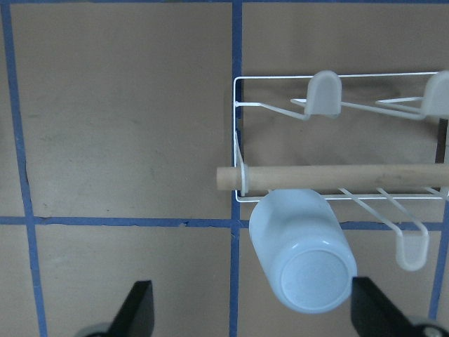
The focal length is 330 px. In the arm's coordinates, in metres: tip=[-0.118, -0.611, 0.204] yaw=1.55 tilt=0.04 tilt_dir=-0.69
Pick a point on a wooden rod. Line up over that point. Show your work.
Wooden rod: pixel (330, 176)
Where the gripper would land: (241, 195)
Offset right in the image: about 0.047 m
Offset up in the image: about 0.049 m
Image right, in the arm's axes = (cos(yaw), sin(yaw)) = (cos(1.55), sin(1.55)) = (0.021, 1.000)
Image up, in the arm's axes = (-sin(yaw), cos(yaw)) = (-1.000, 0.021)
Move = offset right * image right + offset up * image up = 0.047 * (0.021, 1.000) + 0.049 * (-1.000, 0.021) = (-0.048, 0.048) m
Goal = tip + move = (-0.118, -0.611) + (-0.048, 0.048) = (-0.166, -0.563) m
Distance to move = sqrt((-0.048)^2 + 0.048^2) = 0.068 m
Lined up already (within 0.02 m)? 0.068 >= 0.02, so no
